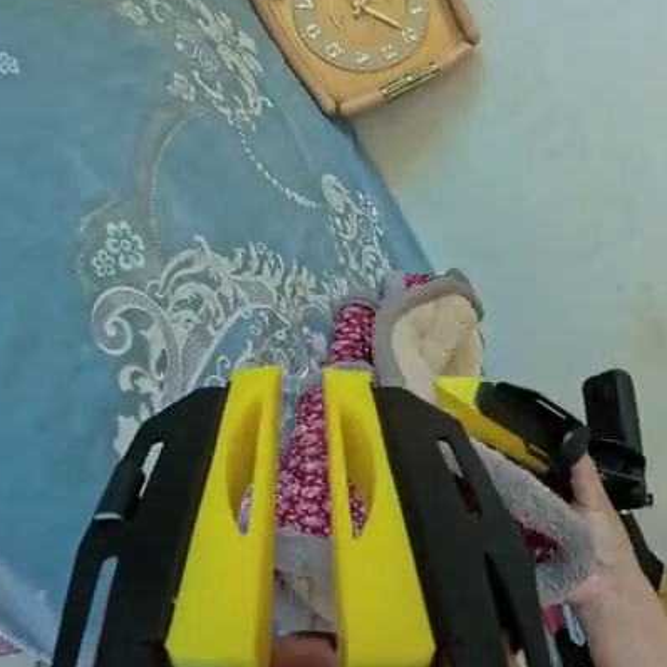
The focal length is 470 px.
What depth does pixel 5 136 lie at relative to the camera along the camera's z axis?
26.5 cm

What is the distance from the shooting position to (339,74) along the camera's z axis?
0.861m

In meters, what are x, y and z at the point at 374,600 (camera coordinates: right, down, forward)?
(0.007, 0.041, 0.066)

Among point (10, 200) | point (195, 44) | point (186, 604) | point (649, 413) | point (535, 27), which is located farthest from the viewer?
point (649, 413)

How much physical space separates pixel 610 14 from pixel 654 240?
518mm

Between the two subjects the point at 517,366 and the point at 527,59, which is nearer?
the point at 527,59

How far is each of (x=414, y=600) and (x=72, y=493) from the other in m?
0.231

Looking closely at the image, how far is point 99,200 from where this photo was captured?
32.3cm

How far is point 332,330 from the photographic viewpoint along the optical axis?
0.579 m

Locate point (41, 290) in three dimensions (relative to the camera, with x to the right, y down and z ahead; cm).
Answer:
(-17.9, -3.0, 25.7)

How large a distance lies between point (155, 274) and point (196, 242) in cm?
7.2

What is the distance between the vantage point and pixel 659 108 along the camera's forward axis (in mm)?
829

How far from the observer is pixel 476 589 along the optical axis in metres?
0.067

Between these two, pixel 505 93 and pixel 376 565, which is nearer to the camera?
pixel 376 565

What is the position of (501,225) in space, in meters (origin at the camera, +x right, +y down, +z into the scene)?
(0.392, -0.257, 1.057)

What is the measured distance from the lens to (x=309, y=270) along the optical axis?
1.903 ft

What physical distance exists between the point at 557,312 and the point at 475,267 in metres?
0.245

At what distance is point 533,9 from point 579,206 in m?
0.442

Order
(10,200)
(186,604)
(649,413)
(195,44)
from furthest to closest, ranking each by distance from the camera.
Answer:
(649,413) > (195,44) > (10,200) > (186,604)

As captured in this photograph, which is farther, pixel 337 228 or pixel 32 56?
pixel 337 228

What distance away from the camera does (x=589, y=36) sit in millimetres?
799

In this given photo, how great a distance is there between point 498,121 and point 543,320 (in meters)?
0.500

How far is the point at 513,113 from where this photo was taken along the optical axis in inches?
36.46
